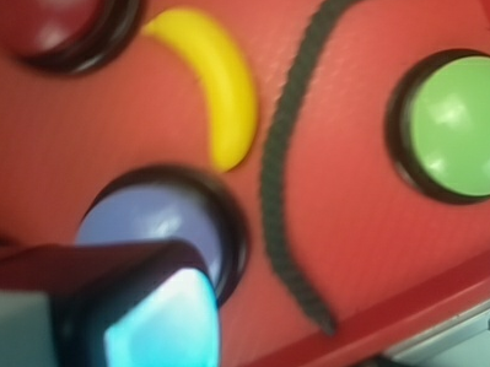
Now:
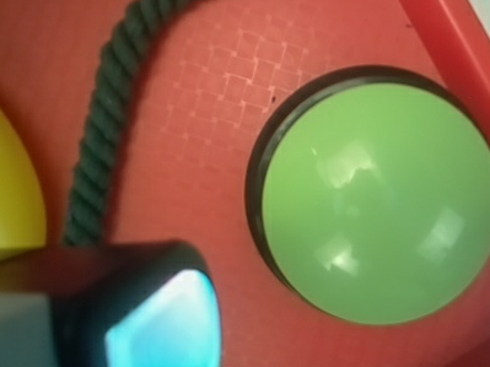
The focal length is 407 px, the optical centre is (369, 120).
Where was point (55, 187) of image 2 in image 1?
[264, 101]
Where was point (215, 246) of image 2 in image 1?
[359, 149]
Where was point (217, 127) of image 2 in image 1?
[369, 76]
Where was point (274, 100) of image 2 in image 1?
[404, 64]
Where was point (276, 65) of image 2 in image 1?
[408, 43]
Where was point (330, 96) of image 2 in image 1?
[454, 61]
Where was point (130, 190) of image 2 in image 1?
[312, 108]
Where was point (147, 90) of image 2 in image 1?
[329, 48]
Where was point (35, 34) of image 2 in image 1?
[260, 3]
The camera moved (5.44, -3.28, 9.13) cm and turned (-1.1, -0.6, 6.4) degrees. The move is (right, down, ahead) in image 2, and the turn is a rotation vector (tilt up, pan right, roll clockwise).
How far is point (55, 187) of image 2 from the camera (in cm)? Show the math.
In image 1: (264, 101)
Lens distortion: too large to triangulate
Depth ≈ 13.8 cm
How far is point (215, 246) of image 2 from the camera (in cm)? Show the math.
In image 1: (359, 149)
Lens distortion: small
Corrected for the turn = (359, 149) rotated by (1.1, 0.6, -6.4) degrees = (366, 142)
Shift in x = 366 - 215 = 151 px
Pixels from centre = 366 - 369 = -3 px
Depth = (focal length × move right - pixels from centre × move ahead) / shift = (407 × 5.44 - (-3) × 9.13) / 151 = (2214.08 - (-27.39)) / 151 = 2241.47 / 151 = 14.8 cm
